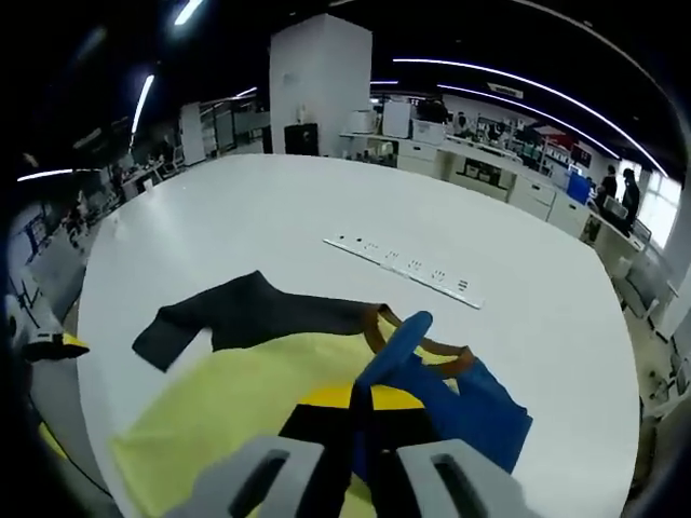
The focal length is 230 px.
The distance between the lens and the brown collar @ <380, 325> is 264 millimetres.
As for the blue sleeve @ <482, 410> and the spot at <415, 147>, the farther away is the spot at <415, 147>.
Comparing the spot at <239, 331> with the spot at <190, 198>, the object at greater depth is the spot at <190, 198>.
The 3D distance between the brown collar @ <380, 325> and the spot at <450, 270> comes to 177 millimetres.
